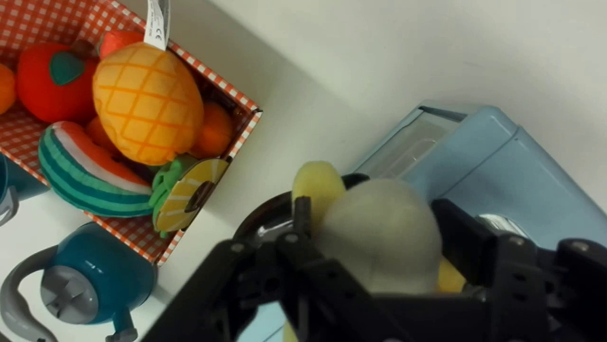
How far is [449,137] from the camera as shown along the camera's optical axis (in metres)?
0.162

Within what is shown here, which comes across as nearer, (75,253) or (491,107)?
(491,107)

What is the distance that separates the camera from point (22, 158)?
0.327m

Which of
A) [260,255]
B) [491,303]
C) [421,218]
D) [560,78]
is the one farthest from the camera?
[560,78]

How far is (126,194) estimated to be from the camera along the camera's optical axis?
0.302 metres

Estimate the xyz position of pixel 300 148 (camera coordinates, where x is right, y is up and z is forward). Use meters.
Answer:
(-0.004, 0.026, 0.383)

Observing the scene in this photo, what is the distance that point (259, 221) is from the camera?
0.202 meters

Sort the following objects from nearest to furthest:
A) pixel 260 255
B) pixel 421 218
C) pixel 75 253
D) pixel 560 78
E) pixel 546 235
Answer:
pixel 260 255, pixel 421 218, pixel 546 235, pixel 560 78, pixel 75 253

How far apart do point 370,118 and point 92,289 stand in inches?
13.77

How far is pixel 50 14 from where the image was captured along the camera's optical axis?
0.351 meters

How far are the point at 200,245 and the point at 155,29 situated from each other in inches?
10.32

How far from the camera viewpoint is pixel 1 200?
36.0 centimetres

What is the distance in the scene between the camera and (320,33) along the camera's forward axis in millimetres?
354

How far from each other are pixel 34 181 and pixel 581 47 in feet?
1.892

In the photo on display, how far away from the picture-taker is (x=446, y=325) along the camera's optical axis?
0.086m

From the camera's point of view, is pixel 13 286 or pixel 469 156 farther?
pixel 13 286

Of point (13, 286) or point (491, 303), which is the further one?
point (13, 286)

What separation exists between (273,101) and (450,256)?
0.899 ft

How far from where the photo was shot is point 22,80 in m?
0.325

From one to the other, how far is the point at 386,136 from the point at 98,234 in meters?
0.347

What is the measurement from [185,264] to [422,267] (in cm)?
37.3

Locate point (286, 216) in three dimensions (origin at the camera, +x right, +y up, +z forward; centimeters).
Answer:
(-1.1, -2.5, 19.7)

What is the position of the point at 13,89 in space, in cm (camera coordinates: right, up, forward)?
(-27.8, 7.8, 33.2)
